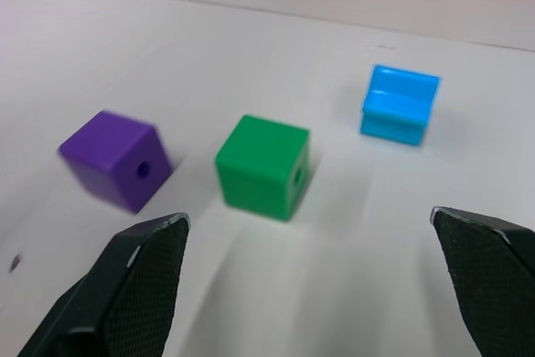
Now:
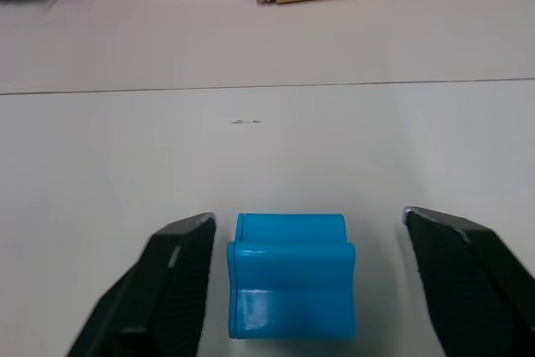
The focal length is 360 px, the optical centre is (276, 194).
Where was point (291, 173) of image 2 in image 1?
hidden
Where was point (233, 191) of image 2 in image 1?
[363, 86]
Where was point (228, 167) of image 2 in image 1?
[363, 74]
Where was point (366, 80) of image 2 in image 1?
[476, 46]
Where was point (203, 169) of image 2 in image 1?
[347, 72]
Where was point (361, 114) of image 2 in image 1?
[464, 65]
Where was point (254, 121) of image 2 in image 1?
[387, 54]
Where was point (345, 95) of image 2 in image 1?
[456, 52]
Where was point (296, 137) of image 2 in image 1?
[413, 68]
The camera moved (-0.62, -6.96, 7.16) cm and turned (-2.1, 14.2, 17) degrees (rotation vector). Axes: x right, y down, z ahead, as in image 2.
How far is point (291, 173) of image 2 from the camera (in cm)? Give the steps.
In image 1: hidden, so can't triangulate
Estimated depth ≈ 13.0 cm
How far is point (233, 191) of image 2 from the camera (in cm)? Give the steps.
In image 1: (363, 86)
Lens distortion: small
Without the rotation = (363, 86) rotated by (2.1, -14.2, -17) degrees = (237, 66)
Disparity in y = 66 − 191 = -125 px
Pixels from centre = 66 − 194 = -128 px
Depth = (focal length × move down − pixels from centre × move ahead) ÷ disparity = (360 × (-6.96) − (-128) × 7.16) ÷ (-125) = (-2505.6 − (-916.48)) ÷ (-125) = -1589.12 ÷ (-125) = 12.7 cm
